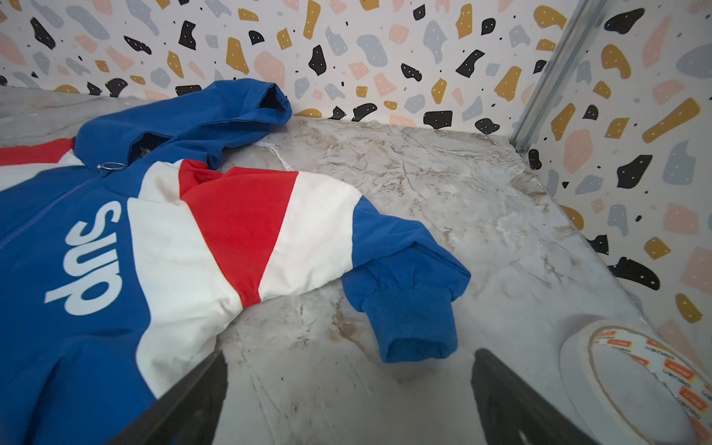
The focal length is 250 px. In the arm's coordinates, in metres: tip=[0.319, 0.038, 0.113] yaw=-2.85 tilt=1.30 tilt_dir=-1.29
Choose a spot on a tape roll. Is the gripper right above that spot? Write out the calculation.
Tape roll: pixel (635, 381)
Spot straight below the gripper: (340, 425)
Gap right in the image: about 0.218 m
Gap up in the image: about 0.025 m
Image right, in the arm's axes = (cos(yaw), sin(yaw)) = (cos(-2.85), sin(-2.85)) = (-0.958, -0.287)
Image up, in the arm's axes = (-sin(yaw), cos(yaw)) = (0.287, -0.958)
Move = gap right * image right + gap up * image up = 0.218 * (-0.958, -0.287) + 0.025 * (0.287, -0.958) = (-0.202, -0.087) m
Target = tip + move = (0.319, 0.038) + (-0.202, -0.087) = (0.117, -0.049) m
Distance to move = sqrt((-0.202)^2 + (-0.087)^2) = 0.220 m
Lined up (within 0.02 m)? 0.220 >= 0.02, so no
